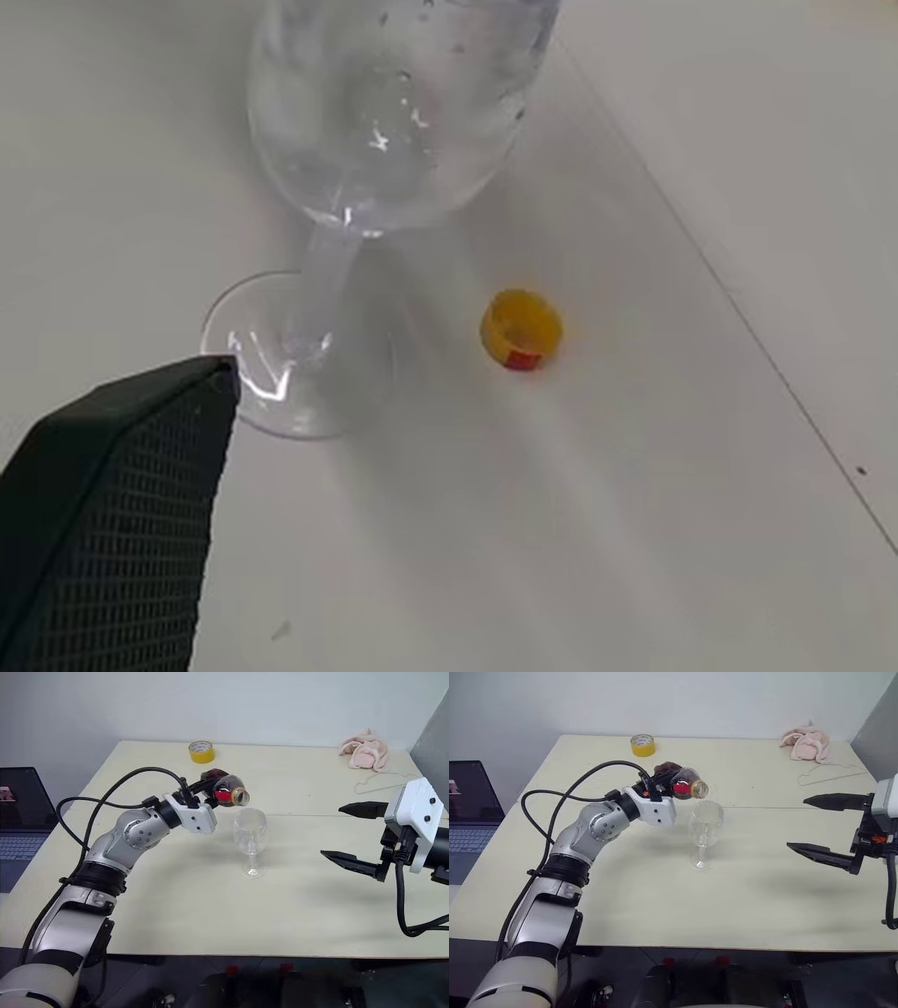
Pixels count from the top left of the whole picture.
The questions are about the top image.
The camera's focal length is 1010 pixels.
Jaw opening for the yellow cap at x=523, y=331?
Roughly 3.0 cm
